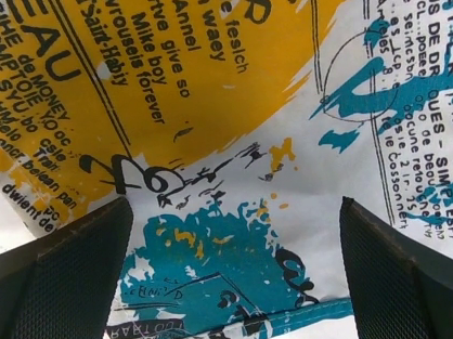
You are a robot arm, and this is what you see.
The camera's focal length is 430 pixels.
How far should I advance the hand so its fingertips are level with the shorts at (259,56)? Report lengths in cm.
about 2.3 cm
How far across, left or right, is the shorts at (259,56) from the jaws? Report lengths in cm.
0.9 cm to the right
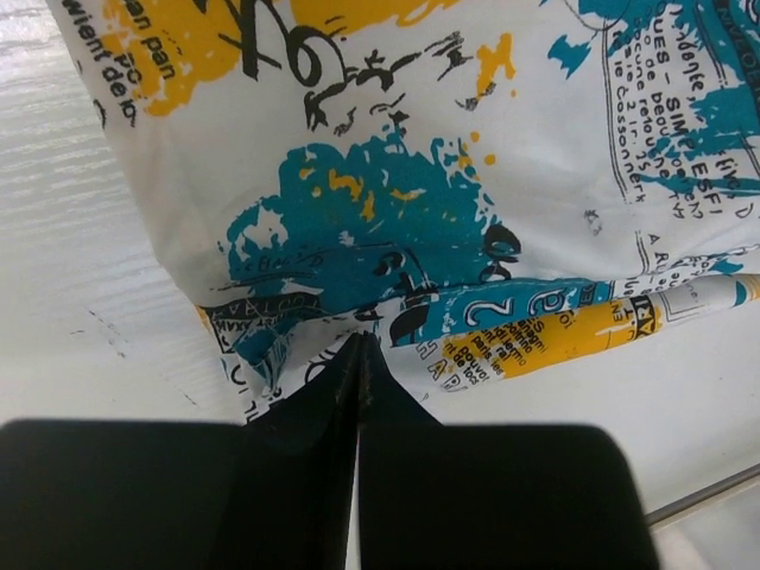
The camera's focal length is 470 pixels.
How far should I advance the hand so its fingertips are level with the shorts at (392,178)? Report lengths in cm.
about 1.8 cm
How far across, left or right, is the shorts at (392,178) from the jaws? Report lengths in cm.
0.9 cm to the right
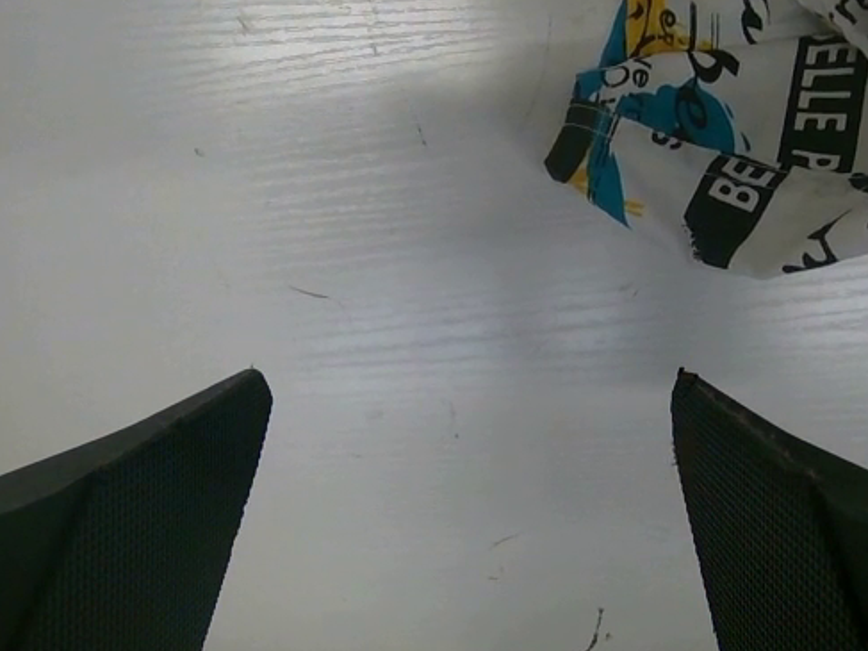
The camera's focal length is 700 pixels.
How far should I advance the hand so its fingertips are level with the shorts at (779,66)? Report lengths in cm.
about 10.3 cm
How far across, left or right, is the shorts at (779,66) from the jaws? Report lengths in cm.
8.9 cm to the right
